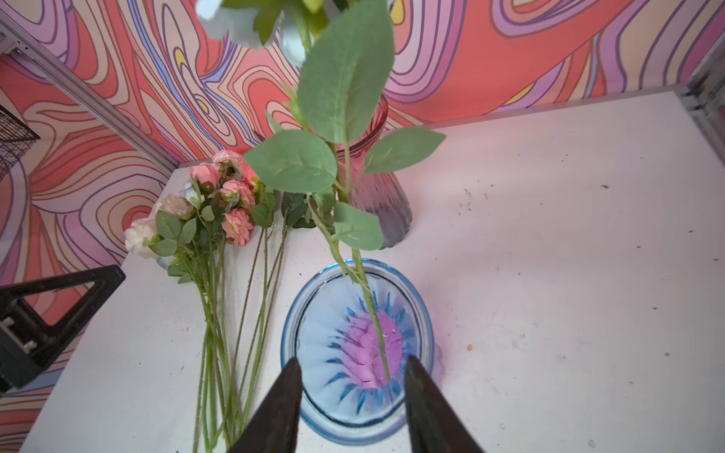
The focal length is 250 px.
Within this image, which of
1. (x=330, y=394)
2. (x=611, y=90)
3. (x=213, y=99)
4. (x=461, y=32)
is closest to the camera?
(x=330, y=394)

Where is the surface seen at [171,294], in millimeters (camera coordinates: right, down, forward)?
(-373, 136, 538)

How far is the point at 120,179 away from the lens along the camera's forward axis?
700 mm

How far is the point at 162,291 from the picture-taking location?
55.1 centimetres

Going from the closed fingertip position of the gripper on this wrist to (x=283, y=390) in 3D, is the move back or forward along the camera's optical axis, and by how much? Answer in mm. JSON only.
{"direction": "back", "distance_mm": 18}

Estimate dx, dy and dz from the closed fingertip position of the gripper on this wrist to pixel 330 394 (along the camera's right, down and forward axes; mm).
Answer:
(-10, 51, 69)

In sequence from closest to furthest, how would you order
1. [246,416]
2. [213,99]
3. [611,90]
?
[246,416] → [611,90] → [213,99]

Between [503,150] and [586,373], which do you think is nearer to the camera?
[586,373]

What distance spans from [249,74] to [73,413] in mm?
704

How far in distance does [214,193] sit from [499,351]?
55.3 centimetres

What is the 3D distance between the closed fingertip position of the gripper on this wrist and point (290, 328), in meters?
0.091

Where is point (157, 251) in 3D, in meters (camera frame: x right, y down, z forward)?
(-0.389, 0.049, 0.521)

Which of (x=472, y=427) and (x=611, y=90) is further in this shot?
(x=611, y=90)

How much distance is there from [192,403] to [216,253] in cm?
25.8

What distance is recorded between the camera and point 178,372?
1.456 ft

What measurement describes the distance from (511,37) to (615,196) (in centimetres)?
27.1

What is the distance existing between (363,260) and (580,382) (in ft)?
0.964

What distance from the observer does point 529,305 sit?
0.322 m

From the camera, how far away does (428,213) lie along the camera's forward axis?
428mm

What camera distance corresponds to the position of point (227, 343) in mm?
441

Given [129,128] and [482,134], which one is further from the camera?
[129,128]

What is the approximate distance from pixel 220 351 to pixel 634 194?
651mm

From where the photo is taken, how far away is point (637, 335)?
27.8 cm

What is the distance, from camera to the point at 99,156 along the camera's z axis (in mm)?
659

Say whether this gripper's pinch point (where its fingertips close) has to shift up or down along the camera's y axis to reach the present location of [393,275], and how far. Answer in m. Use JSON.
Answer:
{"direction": "up", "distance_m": 0.019}

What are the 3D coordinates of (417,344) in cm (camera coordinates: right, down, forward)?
(4.2, 6.7, 15.2)

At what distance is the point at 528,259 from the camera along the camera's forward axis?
347 millimetres
